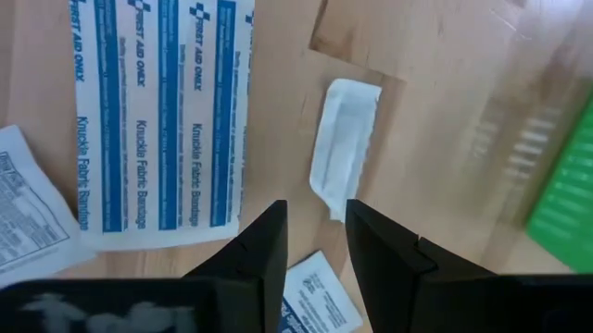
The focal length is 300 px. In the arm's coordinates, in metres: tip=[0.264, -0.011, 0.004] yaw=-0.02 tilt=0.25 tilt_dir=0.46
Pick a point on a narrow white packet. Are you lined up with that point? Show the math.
Narrow white packet: pixel (342, 141)
Going straight down, the gripper lands at: (312, 202)
Error right in the picture ≈ 0.012 m
Error up in the picture ≈ 0.024 m
Picture right, in the arm's axes = (cos(yaw), sin(yaw)) = (cos(-0.02), sin(-0.02)) = (1.000, -0.020)
Picture up, in the arm's axes = (-sin(yaw), cos(yaw)) = (0.020, 1.000)
Move = error right × picture right + error up × picture up = 0.012 × (1.000, -0.020) + 0.024 × (0.020, 1.000) = (0.012, 0.024) m
Target = tip + move = (0.264, -0.011) + (0.012, 0.024) = (0.276, 0.013) m
Distance to move = √(0.012² + 0.024²) = 0.027 m
Lined up (within 0.02 m)? 0.027 ≥ 0.02, so no
